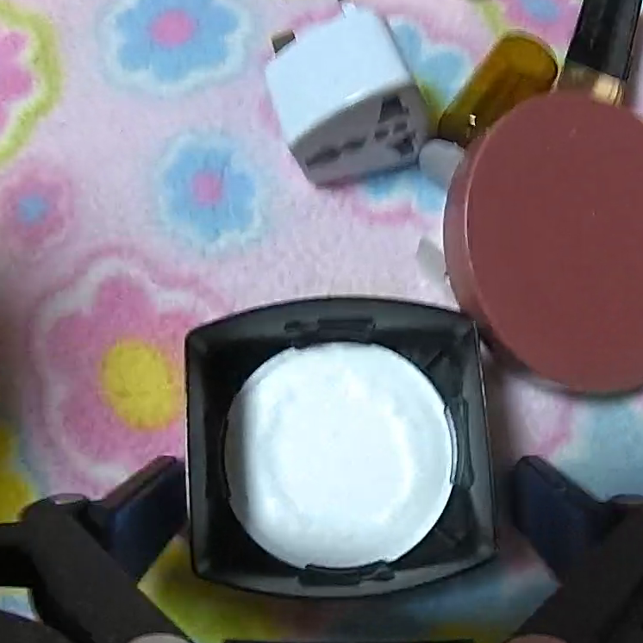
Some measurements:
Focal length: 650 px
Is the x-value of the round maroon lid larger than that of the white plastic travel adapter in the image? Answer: Yes
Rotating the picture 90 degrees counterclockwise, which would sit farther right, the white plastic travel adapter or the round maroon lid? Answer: The round maroon lid
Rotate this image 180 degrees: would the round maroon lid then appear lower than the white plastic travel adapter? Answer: No
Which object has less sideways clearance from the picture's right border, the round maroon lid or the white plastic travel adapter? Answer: The round maroon lid
